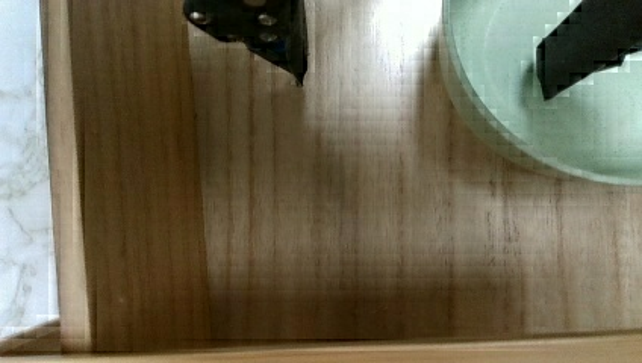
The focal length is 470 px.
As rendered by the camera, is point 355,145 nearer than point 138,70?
No

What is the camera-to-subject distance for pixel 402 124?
0.202 metres

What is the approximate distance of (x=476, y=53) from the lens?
0.193 meters

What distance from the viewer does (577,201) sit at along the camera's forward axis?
0.628 ft

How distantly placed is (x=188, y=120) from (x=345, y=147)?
0.225 ft

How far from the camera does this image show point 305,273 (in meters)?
0.203

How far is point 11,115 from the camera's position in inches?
10.23

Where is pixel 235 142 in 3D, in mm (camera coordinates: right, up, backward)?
(-41, 15, -207)

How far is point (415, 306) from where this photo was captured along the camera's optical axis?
0.198 m

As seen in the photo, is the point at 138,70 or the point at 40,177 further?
the point at 40,177

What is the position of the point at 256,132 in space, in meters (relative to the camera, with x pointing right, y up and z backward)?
(-0.032, 0.020, -0.207)

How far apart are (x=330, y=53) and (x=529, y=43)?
0.082 metres

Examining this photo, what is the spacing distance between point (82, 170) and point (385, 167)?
0.118 m

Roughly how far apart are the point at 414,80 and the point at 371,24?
0.031 m

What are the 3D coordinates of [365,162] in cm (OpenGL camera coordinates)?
(1.6, 0.6, -20.3)

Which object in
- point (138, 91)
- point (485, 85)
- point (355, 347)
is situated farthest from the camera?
point (485, 85)

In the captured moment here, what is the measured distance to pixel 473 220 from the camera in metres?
0.197

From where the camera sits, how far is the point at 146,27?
0.560 ft

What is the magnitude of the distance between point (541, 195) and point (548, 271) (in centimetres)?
3.1

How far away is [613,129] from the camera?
0.186 metres

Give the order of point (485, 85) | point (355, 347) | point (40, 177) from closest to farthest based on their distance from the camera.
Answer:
point (355, 347)
point (485, 85)
point (40, 177)

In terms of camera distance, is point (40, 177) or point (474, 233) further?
point (40, 177)

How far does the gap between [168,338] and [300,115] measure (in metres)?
0.103
